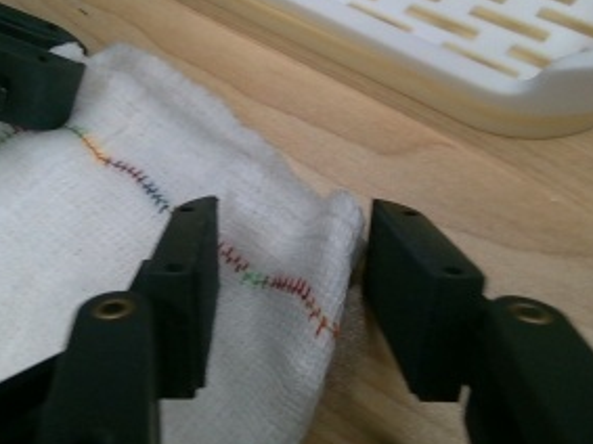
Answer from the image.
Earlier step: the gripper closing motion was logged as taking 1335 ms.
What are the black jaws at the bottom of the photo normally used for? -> Gripping and holding things
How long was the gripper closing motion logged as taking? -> 1335 ms
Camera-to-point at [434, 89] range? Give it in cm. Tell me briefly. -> The point at [434, 89] sits about 13.0cm away.
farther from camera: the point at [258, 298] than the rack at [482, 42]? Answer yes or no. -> no
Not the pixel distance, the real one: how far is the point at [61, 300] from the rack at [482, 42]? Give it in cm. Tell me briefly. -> Looks like 12.8cm.
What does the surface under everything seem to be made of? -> Light-coloured wood
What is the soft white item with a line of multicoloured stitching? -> A cloth
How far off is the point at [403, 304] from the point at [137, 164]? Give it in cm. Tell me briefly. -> Roughly 7.3cm in a straight line.
